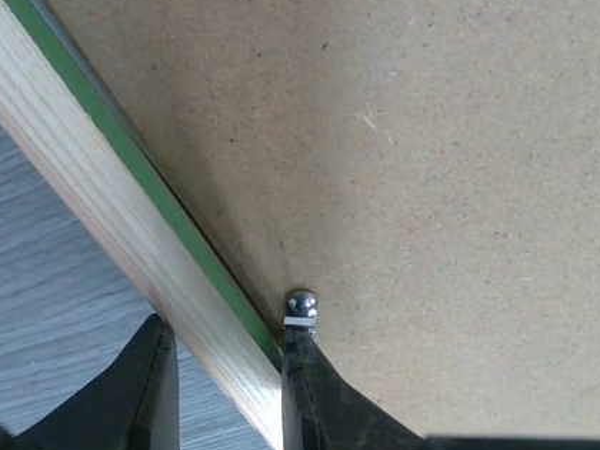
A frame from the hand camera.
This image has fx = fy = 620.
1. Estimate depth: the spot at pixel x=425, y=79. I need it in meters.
0.12 m.
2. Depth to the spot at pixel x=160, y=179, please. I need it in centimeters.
12 cm.
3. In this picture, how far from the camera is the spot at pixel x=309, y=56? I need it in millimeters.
112 mm.
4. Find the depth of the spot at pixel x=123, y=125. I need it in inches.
5 in.
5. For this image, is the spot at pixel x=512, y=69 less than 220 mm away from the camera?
Yes.
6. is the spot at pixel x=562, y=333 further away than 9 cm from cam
Yes.
